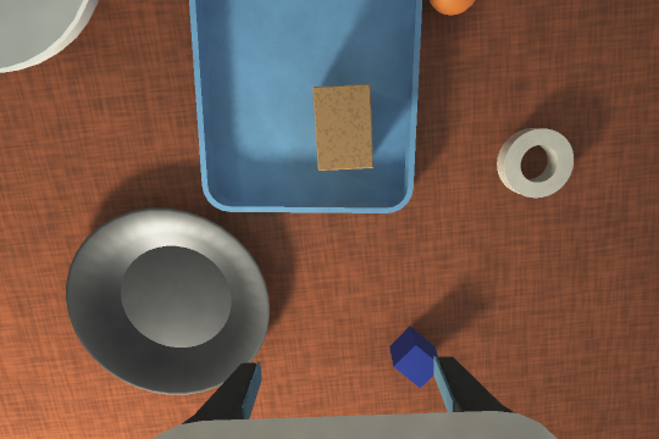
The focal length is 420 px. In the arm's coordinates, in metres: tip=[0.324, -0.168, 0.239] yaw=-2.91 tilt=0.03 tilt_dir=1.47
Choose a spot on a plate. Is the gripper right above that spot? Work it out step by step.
Plate: pixel (167, 300)
Spot straight below the gripper: (346, 210)
Gap right in the image ≈ -0.172 m
Gap up in the image ≈ -0.083 m
Image right, in the arm's axes = (cos(yaw), sin(yaw)) = (cos(-2.91), sin(-2.91)) = (-0.973, -0.230)
Image up, in the arm's axes = (-sin(yaw), cos(yaw)) = (0.230, -0.973)
Move = gap right × image right + gap up × image up = -0.172 × (-0.973, -0.230) + (-0.083) × (0.230, -0.973) = (0.148, 0.120) m
Goal = tip + move = (0.324, -0.168) + (0.148, 0.120) = (0.472, -0.048) m
Distance to move = √(0.148² + 0.120²) = 0.191 m
Lined up (within 0.02 m)? 0.191 ≥ 0.02, so no
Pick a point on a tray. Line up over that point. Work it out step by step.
Tray: pixel (273, 100)
Spot straight below the gripper: (346, 210)
Gap right in the image ≈ -0.060 m
Gap up in the image ≈ 0.098 m
Image right, in the arm's axes = (cos(yaw), sin(yaw)) = (cos(-2.91), sin(-2.91)) = (-0.973, -0.230)
Image up, in the arm's axes = (-sin(yaw), cos(yaw)) = (0.230, -0.973)
Move = gap right × image right + gap up × image up = -0.060 × (-0.973, -0.230) + 0.098 × (0.230, -0.973) = (0.081, -0.082) m
Goal = tip + move = (0.324, -0.168) + (0.081, -0.082) = (0.405, -0.250) m
Distance to move = √(0.081² + (-0.082)²) = 0.115 m
Lined up before moving (within 0.02 m)? 0.115 ≥ 0.02, so no
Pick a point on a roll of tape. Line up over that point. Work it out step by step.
Roll of tape: pixel (552, 171)
Spot straight below the gripper: (346, 210)
Gap right in the image ≈ 0.180 m
Gap up in the image ≈ 0.035 m
Image right, in the arm's axes = (cos(yaw), sin(yaw)) = (cos(-2.91), sin(-2.91)) = (-0.973, -0.230)
Image up, in the arm's axes = (-sin(yaw), cos(yaw)) = (0.230, -0.973)
Move = gap right × image right + gap up × image up = 0.180 × (-0.973, -0.230) + 0.035 × (0.230, -0.973) = (-0.167, -0.075) m
Goal = tip + move = (0.324, -0.168) + (-0.167, -0.075) = (0.157, -0.243) m
Distance to move = √((-0.167)² + (-0.075)²) = 0.183 m
Lined up before moving (within 0.02 m)? 0.183 ≥ 0.02, so no
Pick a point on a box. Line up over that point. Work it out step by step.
Box: pixel (343, 127)
Spot straight below the gripper: (346, 210)
Gap right in the image ≈ -0.001 m
Gap up in the image ≈ 0.076 m
Image right, in the arm's axes = (cos(yaw), sin(yaw)) = (cos(-2.91), sin(-2.91)) = (-0.973, -0.230)
Image up, in the arm's axes = (-sin(yaw), cos(yaw)) = (0.230, -0.973)
Move = gap right × image right + gap up × image up = -0.001 × (-0.973, -0.230) + 0.076 × (0.230, -0.973) = (0.018, -0.074) m
Goal = tip + move = (0.324, -0.168) + (0.018, -0.074) = (0.342, -0.242) m
Distance to move = √(0.018² + (-0.074)²) = 0.076 m
Lined up before moving (within 0.02 m)? 0.076 ≥ 0.02, so no
